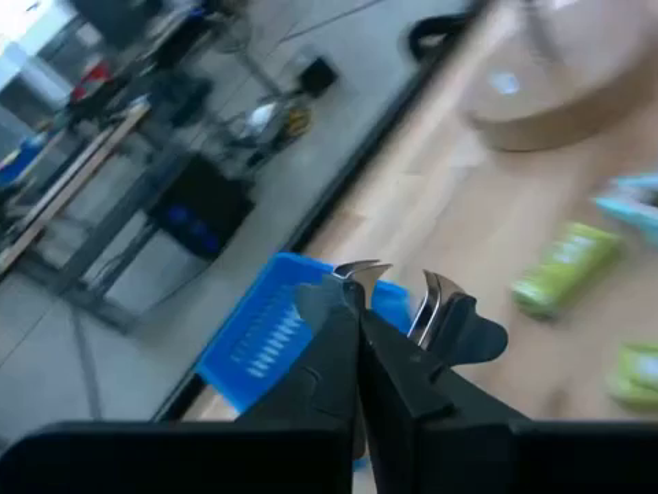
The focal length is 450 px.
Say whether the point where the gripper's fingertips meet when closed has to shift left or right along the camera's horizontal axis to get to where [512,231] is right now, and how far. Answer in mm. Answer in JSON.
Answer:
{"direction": "right", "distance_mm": 150}

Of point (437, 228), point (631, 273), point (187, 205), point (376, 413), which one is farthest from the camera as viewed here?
point (187, 205)

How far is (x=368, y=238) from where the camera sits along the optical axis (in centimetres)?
49.5

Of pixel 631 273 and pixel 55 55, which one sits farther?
pixel 55 55

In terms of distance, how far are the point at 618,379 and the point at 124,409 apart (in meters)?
2.420

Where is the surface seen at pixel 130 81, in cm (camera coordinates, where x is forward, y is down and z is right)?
(270.6, -102.2, -122.7)

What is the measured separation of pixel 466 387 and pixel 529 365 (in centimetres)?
26.4

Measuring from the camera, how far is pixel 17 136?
2.892m

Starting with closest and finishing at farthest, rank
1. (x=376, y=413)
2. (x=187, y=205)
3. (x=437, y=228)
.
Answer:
(x=376, y=413), (x=437, y=228), (x=187, y=205)

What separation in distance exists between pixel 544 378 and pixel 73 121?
3086 mm

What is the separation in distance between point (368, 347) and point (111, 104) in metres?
3.109

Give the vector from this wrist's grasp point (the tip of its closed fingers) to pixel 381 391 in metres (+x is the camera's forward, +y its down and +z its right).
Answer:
(-0.032, 0.005, 0.003)

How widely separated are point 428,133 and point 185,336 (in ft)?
6.781

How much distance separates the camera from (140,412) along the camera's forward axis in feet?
6.929

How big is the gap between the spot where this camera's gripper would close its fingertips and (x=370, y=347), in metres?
0.025

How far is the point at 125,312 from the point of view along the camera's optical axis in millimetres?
2771

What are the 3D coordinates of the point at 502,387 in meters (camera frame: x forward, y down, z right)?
(0.299, 0.094, 0.116)

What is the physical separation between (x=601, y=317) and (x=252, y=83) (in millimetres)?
3193

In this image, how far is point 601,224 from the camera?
336mm

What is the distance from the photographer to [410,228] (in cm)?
46.7

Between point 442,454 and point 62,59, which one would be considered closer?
point 442,454

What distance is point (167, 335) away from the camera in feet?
7.983

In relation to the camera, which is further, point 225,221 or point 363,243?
point 225,221

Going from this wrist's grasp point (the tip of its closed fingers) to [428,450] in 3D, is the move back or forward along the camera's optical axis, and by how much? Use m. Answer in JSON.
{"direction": "back", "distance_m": 0.054}

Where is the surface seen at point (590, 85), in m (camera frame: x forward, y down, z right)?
(0.343, -0.123, 0.199)

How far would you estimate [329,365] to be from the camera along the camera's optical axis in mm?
75

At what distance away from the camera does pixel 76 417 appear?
8.079 ft
